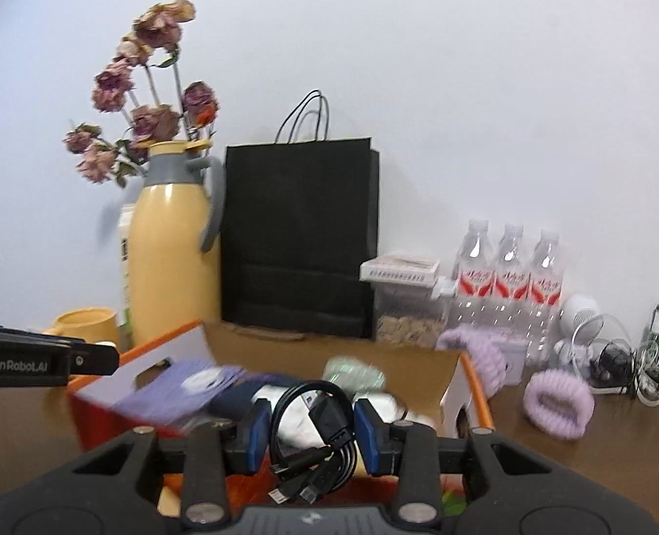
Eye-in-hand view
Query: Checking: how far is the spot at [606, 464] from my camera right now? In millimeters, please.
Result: roughly 247 mm
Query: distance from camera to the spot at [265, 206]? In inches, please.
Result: roughly 22 in
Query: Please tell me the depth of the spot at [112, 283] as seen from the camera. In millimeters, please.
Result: roughly 800 mm
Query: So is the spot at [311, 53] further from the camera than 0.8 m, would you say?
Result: no
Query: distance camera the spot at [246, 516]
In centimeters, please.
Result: roughly 5 cm
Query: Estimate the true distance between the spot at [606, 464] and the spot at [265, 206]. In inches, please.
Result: roughly 23 in
